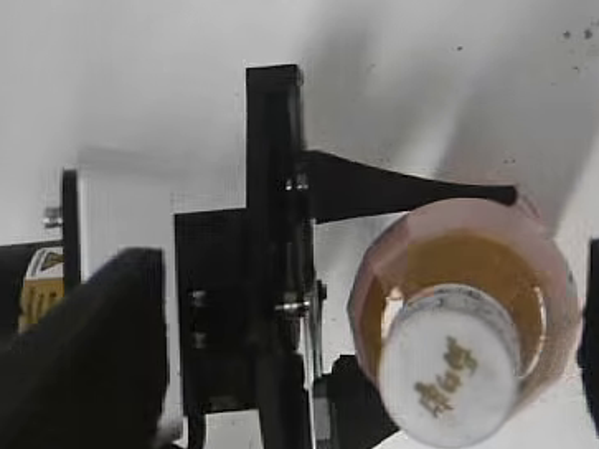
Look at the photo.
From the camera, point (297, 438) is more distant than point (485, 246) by 0.068 meters.
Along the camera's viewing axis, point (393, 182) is 0.267 meters out.
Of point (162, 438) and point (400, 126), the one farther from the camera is point (400, 126).
